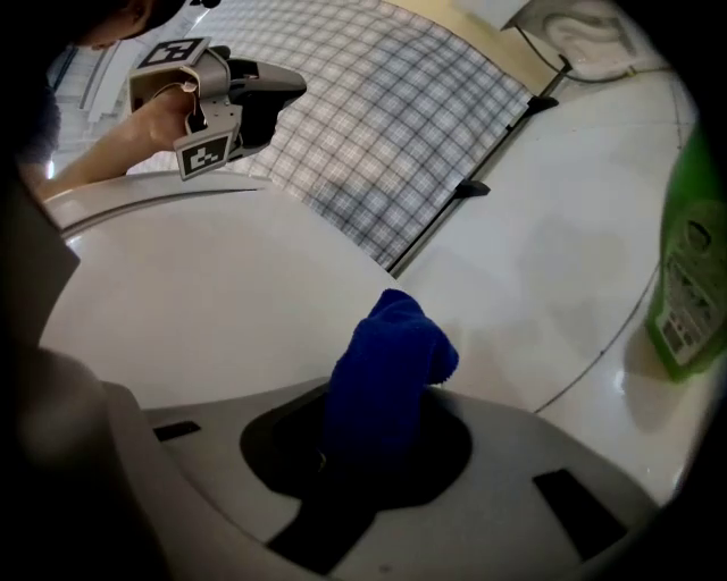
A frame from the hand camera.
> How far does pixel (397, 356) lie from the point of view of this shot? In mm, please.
73 mm.
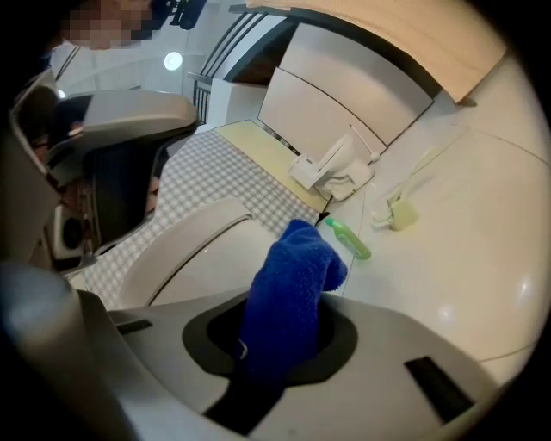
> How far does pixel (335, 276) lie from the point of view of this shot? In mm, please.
90 mm.
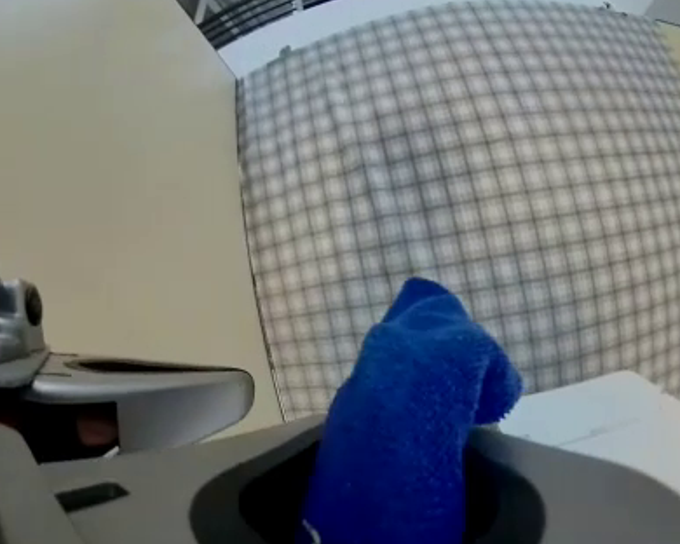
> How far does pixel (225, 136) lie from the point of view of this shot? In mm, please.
858 mm.
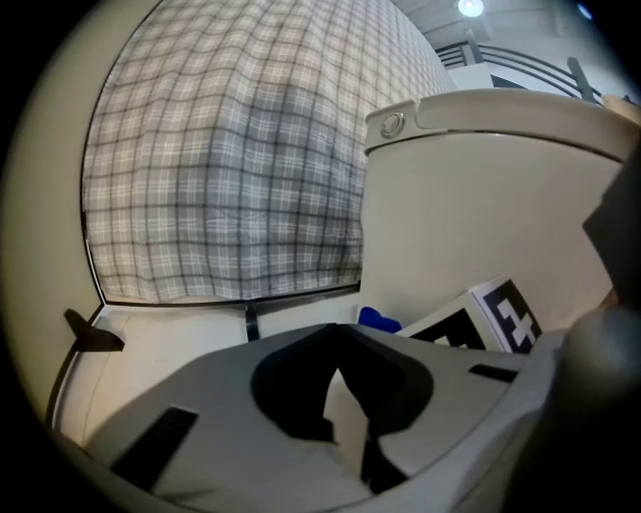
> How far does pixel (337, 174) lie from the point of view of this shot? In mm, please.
370 mm.
